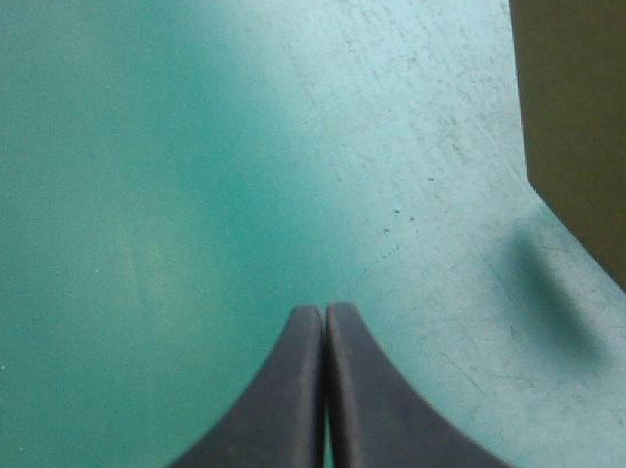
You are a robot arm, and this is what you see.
Prompt: How far does the camera sit from the spot at (224, 64)?
Response: About 44.1cm.

Prompt: Distance, the spot at (103, 382) to the spot at (224, 64)?
Response: About 24.8cm.

Prompt: Would you say the spot at (107, 66) is behind the spot at (582, 278), depth-wise, from the camera's view? Yes or no?
Response: Yes.

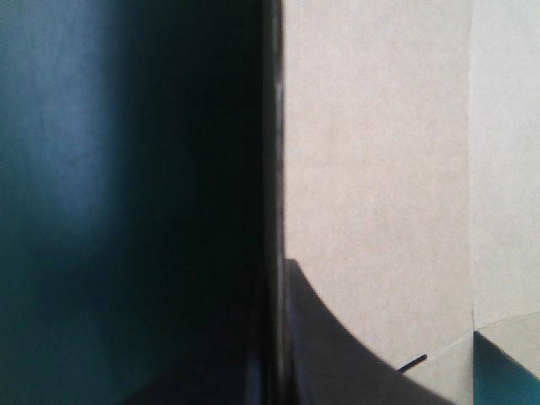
Prompt: How far does the camera sit from the spot at (350, 380)?
Response: About 6.3cm.

Prompt: Distance, the spot at (328, 379) to the spot at (211, 352)?
Response: About 2.2cm.

Prompt: Would you say the spot at (248, 317) is behind the spot at (167, 390), depth-wise, from the camera's view? Yes or no?
Response: Yes.

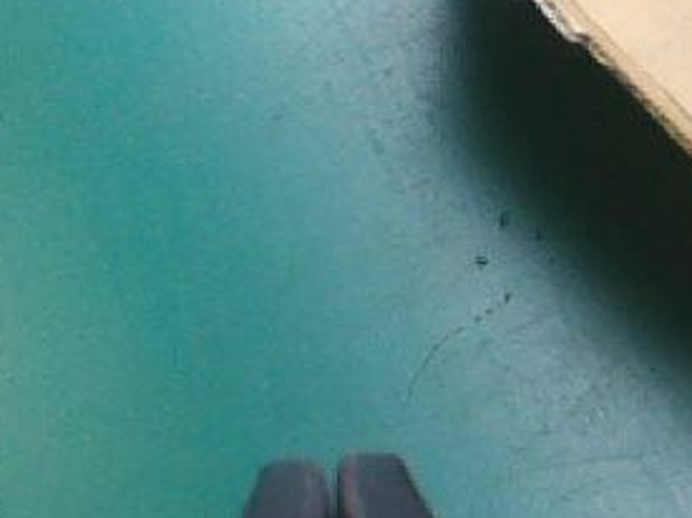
Prompt: How far does the camera sit from the spot at (391, 46)?
Response: About 38.7cm.

Prompt: Distance, the spot at (132, 333) to the spot at (386, 275)?
Response: About 7.8cm.

Prompt: Would you say the spot at (36, 94) is behind the spot at (403, 338), depth-wise, from the camera's view? Yes or no?
Response: Yes.

